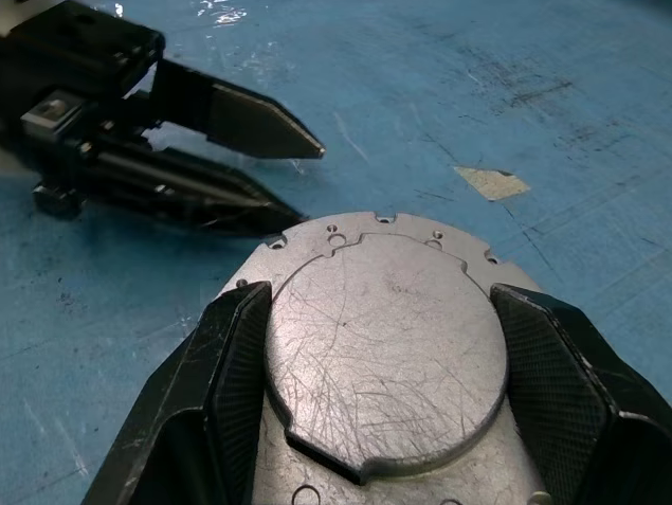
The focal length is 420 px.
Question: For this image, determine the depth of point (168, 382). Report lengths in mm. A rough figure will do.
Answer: 65 mm

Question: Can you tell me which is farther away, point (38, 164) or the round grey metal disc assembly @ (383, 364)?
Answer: point (38, 164)

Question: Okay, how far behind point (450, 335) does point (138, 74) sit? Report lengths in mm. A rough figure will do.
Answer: 53 mm

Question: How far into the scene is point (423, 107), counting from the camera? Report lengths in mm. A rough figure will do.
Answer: 235 mm

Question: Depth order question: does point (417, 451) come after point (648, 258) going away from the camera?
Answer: no

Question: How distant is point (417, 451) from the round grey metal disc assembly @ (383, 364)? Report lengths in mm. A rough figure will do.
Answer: 18 mm

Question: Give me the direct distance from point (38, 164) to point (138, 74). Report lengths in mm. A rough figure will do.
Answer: 45 mm

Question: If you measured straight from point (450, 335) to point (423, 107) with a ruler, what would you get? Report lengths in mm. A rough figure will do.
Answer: 175 mm

